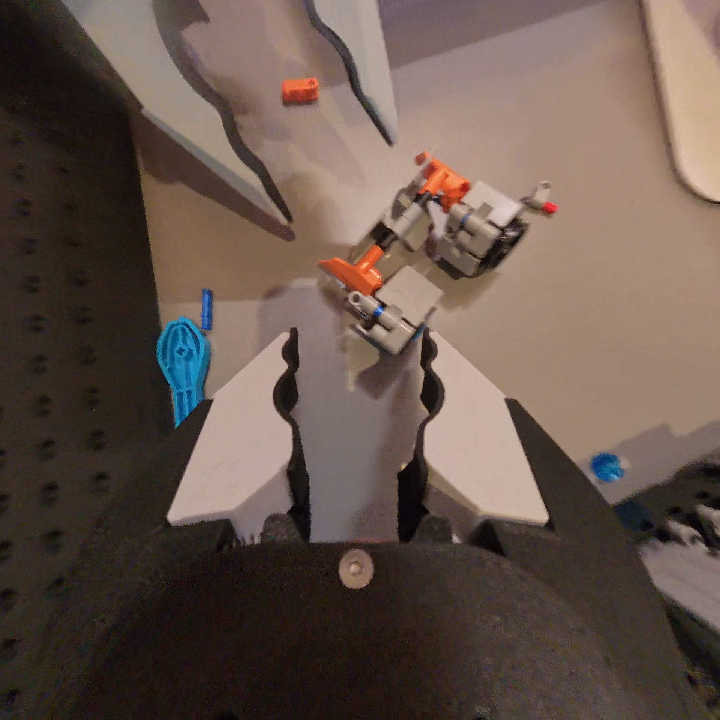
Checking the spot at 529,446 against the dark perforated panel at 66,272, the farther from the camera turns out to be the dark perforated panel at 66,272.
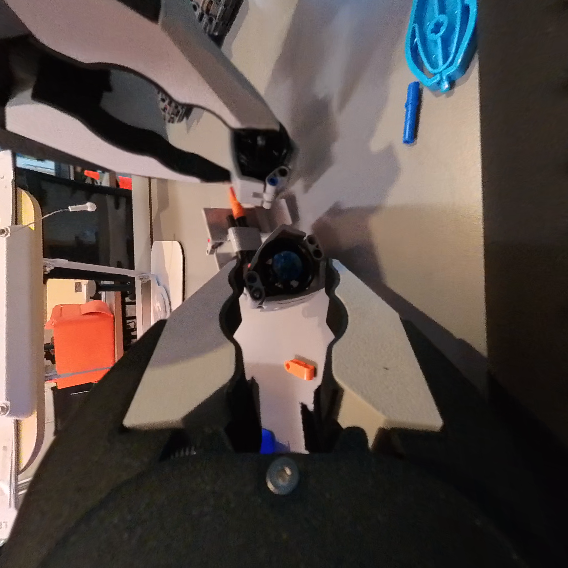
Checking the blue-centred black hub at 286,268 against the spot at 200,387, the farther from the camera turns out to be the blue-centred black hub at 286,268.
